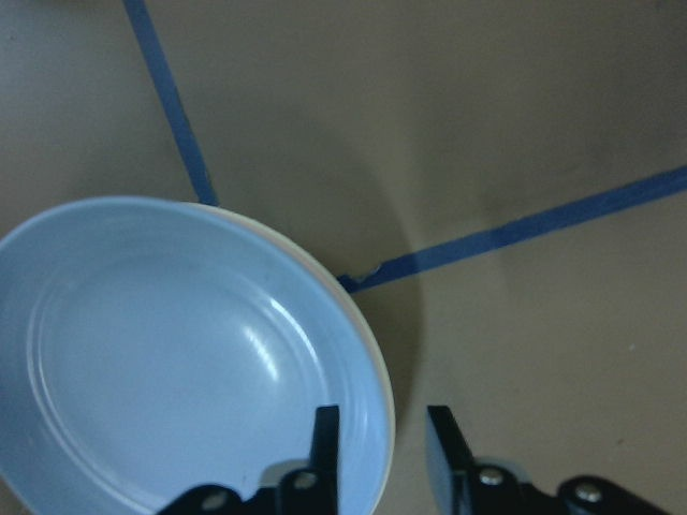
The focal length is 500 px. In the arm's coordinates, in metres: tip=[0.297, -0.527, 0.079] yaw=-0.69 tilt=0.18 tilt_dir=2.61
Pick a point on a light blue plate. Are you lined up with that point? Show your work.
Light blue plate: pixel (177, 342)
Spot straight below the gripper: (402, 355)
Offset right in the picture ~ -0.109 m
Offset up in the picture ~ 0.007 m
Picture right, in the arm's axes = (cos(yaw), sin(yaw)) = (cos(-0.69), sin(-0.69)) = (0.771, -0.637)
Picture up, in the arm's axes = (-sin(yaw), cos(yaw)) = (0.637, 0.771)
Move = offset right * picture right + offset up * picture up = -0.109 * (0.771, -0.637) + 0.007 * (0.637, 0.771) = (-0.080, 0.075) m
New position = tip + move = (0.297, -0.527) + (-0.080, 0.075) = (0.217, -0.452) m
Distance to move = sqrt((-0.080)**2 + 0.075**2) = 0.110 m
Lined up (within 0.02 m)? 0.110 >= 0.02, so no
